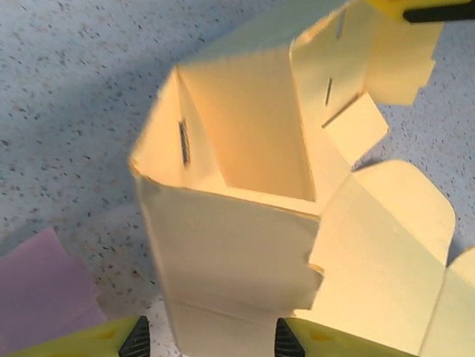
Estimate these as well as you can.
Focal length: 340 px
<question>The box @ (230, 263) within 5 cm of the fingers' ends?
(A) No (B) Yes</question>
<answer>(B)</answer>
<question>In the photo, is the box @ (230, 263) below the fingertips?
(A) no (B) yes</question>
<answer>(A)</answer>
